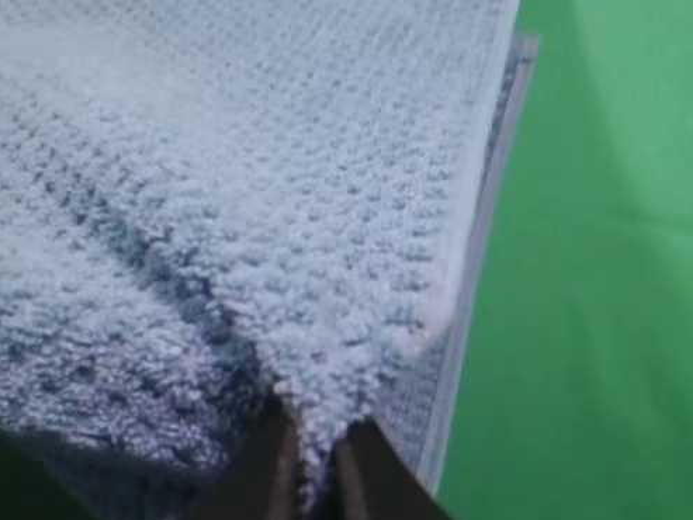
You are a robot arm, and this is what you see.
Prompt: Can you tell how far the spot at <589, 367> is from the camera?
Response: ~34.3 centimetres.

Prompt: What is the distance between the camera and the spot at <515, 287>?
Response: ~35.3 centimetres.

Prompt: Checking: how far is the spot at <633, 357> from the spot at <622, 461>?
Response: ~4.1 centimetres.

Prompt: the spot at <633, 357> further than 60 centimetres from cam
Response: No.

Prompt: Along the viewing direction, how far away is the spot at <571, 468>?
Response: ~33.5 centimetres.

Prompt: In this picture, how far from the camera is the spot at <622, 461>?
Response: ~33.4 centimetres.

